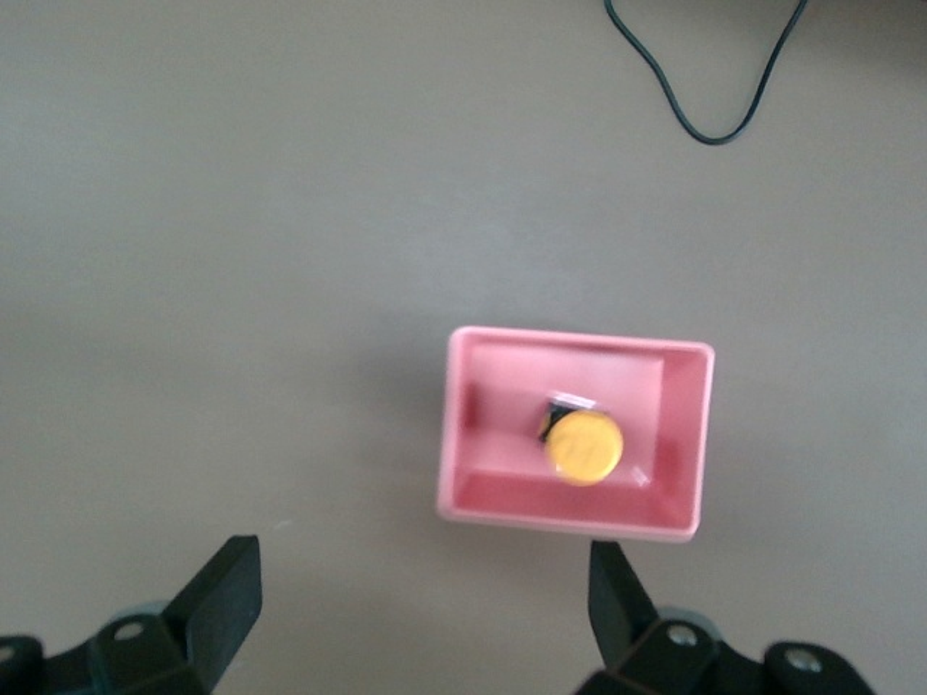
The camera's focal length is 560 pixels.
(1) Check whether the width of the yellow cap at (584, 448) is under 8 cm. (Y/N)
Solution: Y
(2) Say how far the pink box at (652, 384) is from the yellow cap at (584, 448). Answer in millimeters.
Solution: 99 mm
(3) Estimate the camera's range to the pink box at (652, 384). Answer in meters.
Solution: 0.370 m
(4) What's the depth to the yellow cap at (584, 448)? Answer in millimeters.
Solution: 298 mm
